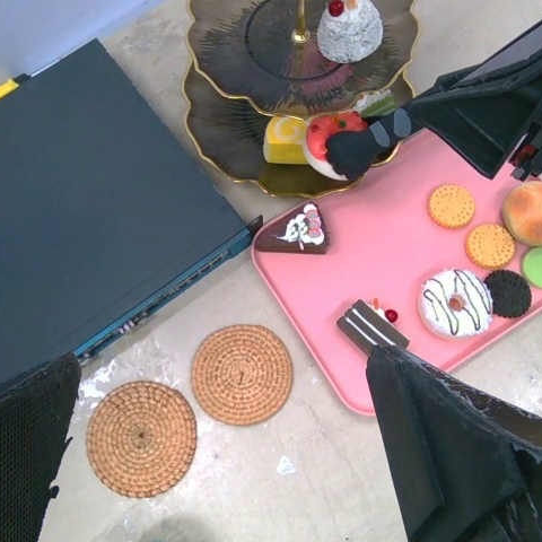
Prompt: Does aligning the hand with the yellow cake at pixel (285, 138) involve moving right? Return a boolean.
Response: True

Prompt: Does aligning the hand with the red cake at pixel (321, 136) involve moving right? Return a boolean.
Response: True

Prompt: Does aligning the hand with the three-tier stand at pixel (223, 130) involve moving right? Return a boolean.
Response: False

Prompt: Does aligning the hand with the pink tray at pixel (403, 243) involve moving right? Return a boolean.
Response: True

Prompt: Does aligning the hand with the donut at pixel (454, 303) involve moving right? Return a boolean.
Response: True

Prompt: Moving forward 9 cm along where it's aimed, does the hand stay short of the donut at pixel (454, 303)? Return a boolean.
Response: True

Prompt: Guess how far the pink tray at pixel (403, 243) is from the lens. Round it. Reply in plain English.
Response: The camera is separated from the pink tray at pixel (403, 243) by 50 cm.

